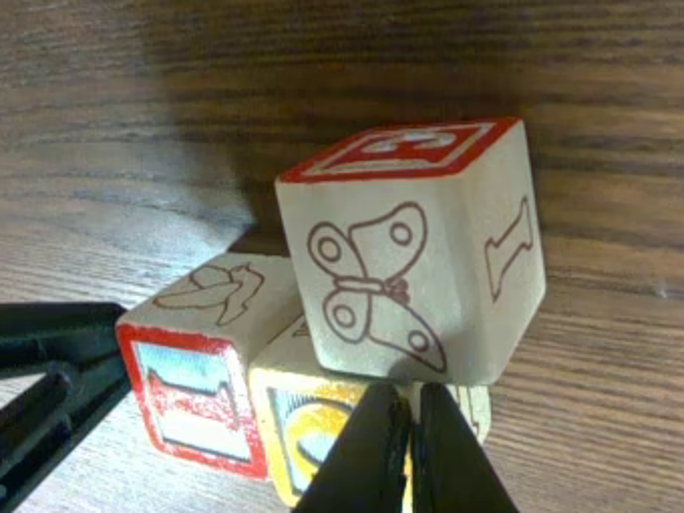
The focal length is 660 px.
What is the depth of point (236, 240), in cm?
14.2
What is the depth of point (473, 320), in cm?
8.7
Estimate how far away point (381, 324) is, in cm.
9.2
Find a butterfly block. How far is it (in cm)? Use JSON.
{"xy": [407, 206], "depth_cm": 8.5}
